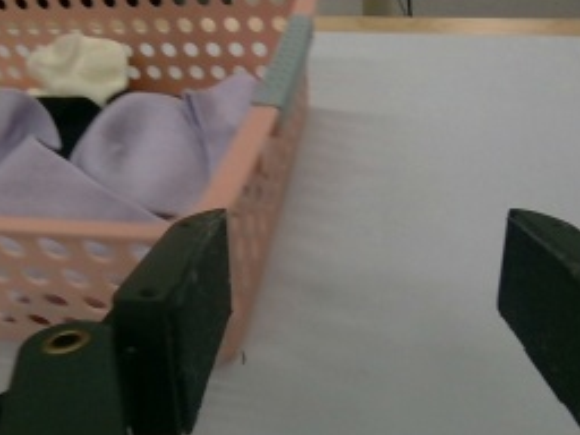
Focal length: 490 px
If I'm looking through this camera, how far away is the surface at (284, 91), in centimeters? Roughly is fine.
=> 18 centimetres
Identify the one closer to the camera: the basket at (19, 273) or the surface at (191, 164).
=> The basket at (19, 273)
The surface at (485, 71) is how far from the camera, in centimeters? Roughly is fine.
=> 33 centimetres
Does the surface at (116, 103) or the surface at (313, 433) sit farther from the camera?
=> The surface at (116, 103)
